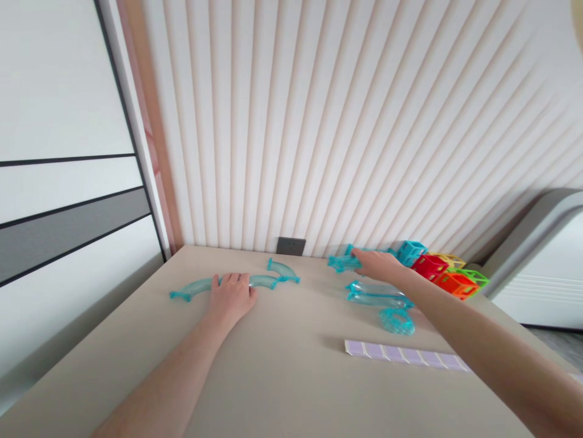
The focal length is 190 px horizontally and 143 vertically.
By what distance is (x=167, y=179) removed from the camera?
49.7 cm

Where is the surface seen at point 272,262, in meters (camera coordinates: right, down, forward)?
(-0.060, 0.173, 0.580)

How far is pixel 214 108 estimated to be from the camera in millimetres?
385

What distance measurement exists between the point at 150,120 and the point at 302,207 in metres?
0.447

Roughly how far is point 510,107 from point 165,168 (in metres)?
0.787

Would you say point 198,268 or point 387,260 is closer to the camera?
point 387,260

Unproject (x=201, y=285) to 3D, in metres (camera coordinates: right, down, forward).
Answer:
(-0.213, 0.208, 0.451)

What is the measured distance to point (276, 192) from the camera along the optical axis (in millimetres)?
512

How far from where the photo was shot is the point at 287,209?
54.7 centimetres

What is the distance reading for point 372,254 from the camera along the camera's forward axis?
0.458 metres

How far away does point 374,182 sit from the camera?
0.490 meters

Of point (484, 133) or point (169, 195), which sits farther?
point (169, 195)

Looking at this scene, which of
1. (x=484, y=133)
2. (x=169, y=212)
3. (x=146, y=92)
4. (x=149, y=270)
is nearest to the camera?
(x=146, y=92)

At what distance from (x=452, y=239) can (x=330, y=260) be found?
422mm

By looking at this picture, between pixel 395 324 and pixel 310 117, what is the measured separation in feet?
2.017

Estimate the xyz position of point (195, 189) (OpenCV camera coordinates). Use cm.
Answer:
(-26.8, -11.0, 51.6)

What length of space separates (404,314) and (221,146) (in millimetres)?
675

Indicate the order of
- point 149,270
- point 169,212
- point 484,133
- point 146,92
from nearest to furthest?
point 146,92 → point 484,133 → point 149,270 → point 169,212

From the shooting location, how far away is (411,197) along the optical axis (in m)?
0.515

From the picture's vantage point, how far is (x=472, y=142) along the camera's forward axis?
0.421 m

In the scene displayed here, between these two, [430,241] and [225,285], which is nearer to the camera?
[225,285]

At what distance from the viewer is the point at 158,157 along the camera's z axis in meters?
0.457

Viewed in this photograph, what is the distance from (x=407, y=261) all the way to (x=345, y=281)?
9.49 inches
